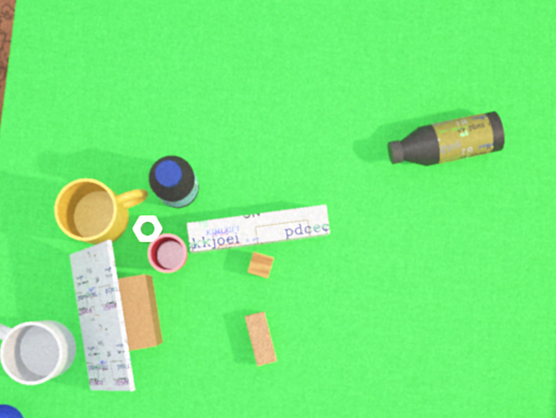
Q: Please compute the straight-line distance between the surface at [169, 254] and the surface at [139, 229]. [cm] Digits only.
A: 5.1
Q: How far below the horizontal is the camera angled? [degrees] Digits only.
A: 84
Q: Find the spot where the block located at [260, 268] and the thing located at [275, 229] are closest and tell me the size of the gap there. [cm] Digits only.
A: 1.0
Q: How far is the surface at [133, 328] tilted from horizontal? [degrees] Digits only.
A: 0
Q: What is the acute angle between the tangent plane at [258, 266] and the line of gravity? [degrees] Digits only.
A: 90
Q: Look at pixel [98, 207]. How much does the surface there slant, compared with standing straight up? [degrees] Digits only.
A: 90
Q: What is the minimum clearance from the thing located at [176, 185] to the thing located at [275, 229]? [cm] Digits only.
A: 2.6
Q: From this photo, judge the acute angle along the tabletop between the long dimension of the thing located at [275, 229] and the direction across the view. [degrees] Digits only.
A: 8
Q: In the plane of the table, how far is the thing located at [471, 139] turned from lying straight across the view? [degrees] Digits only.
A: 12
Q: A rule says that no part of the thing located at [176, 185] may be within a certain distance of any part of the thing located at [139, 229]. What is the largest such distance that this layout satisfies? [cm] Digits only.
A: 2.1
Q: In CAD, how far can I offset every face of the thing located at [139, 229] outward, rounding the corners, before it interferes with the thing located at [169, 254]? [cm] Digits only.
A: 0.5
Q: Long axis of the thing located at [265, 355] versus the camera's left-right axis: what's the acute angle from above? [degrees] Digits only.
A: 75
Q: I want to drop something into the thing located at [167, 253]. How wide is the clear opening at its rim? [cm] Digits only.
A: 4.2
